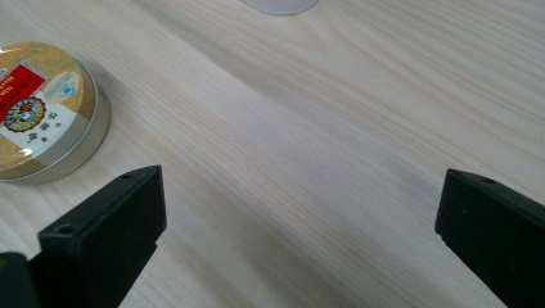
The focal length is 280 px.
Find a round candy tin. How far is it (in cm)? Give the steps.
Location: (53, 109)
Edges: (54, 46), (54, 179)
Span in the image = 179 − 46 = 133 px
Real span ≈ 6.6 cm
Depth = focal length × real span / span in the image = 280 × 6.6 / 133 = 13.9 cm
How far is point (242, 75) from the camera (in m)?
0.16
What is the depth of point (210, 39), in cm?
17.0
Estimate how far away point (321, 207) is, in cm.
13.5
